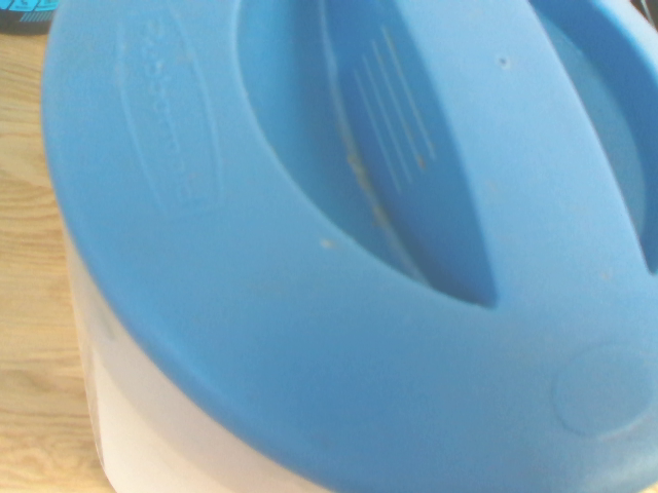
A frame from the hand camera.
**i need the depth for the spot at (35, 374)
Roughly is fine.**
around 29 centimeters

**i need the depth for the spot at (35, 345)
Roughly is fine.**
around 29 centimeters

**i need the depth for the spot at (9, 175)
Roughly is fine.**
around 33 centimeters

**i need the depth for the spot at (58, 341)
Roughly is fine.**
around 30 centimeters

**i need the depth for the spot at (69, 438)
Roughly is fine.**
around 28 centimeters

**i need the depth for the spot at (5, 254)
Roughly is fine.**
around 31 centimeters

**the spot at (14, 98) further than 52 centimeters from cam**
no

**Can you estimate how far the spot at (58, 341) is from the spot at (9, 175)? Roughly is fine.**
around 10 centimeters

